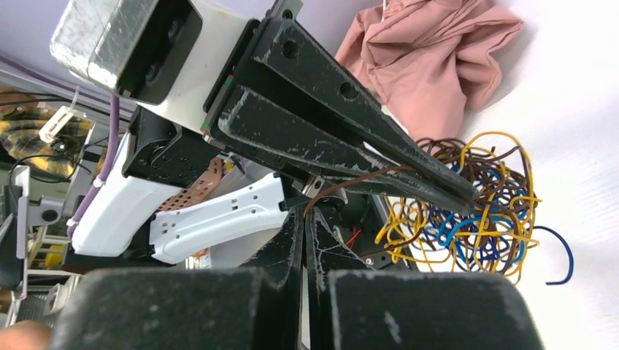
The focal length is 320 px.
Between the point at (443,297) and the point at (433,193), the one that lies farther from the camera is the point at (433,193).
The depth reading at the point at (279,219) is 39.0 cm.
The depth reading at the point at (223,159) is 78.5 cm.
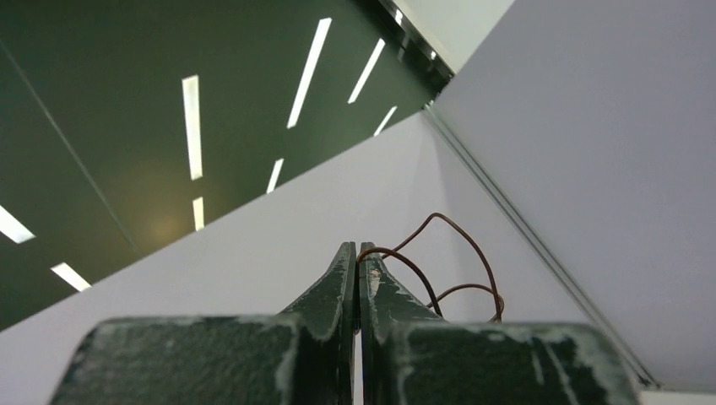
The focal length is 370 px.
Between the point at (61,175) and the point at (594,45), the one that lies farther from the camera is the point at (61,175).
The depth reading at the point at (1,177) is 83.6 cm.
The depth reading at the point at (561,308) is 96.5 cm.
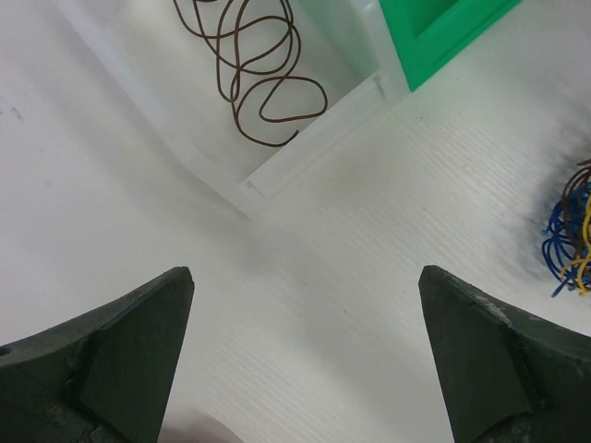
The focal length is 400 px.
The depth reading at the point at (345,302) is 27.3 cm.
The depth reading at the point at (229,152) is 27.0 cm.
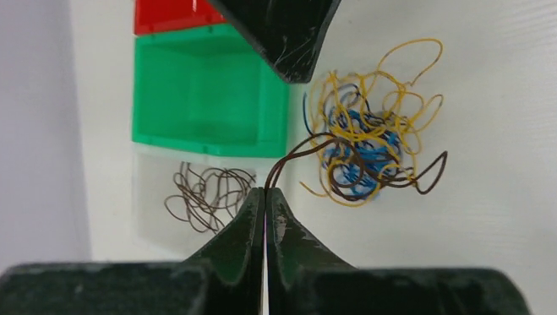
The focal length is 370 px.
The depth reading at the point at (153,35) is 38.5 cm.
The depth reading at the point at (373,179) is 32.7 cm.
